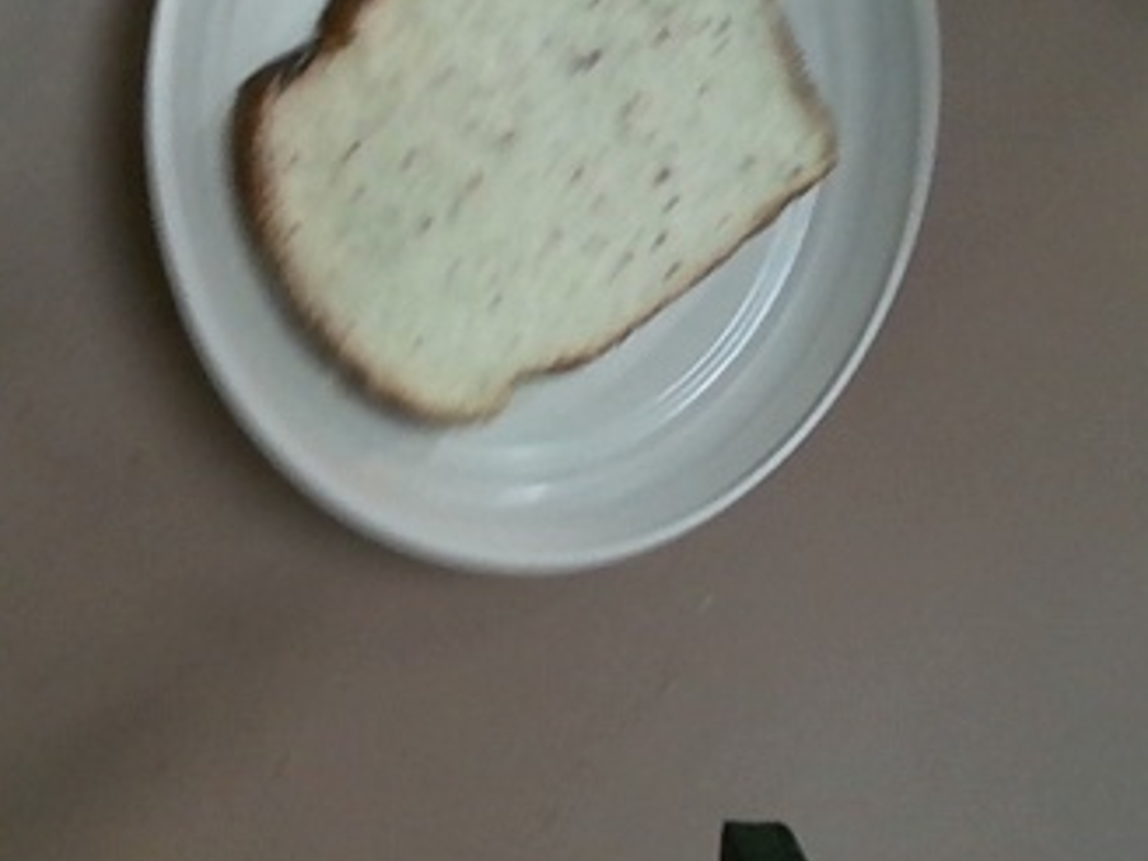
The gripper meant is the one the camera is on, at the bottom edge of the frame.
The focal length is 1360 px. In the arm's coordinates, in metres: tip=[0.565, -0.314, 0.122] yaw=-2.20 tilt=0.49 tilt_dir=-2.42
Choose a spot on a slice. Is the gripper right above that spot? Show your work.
Slice: pixel (547, 110)
Going straight down, the gripper lands at: (66, 541)
Gap right in the image ~ 0.107 m
Gap up in the image ~ 0.085 m
Image right, in the arm's axes = (cos(yaw), sin(yaw)) = (cos(-2.20), sin(-2.20)) = (-0.589, -0.808)
Image up, in the arm's axes = (-sin(yaw), cos(yaw)) = (0.808, -0.589)
Move = gap right * image right + gap up * image up = 0.107 * (-0.589, -0.808) + 0.085 * (0.808, -0.589) = (0.006, -0.137) m
New position = tip + move = (0.565, -0.314) + (0.006, -0.137) = (0.571, -0.451) m
Length of the move = sqrt(0.006**2 + (-0.137)**2) = 0.137 m
Lined up (within 0.02 m)? 0.137 >= 0.02, so no
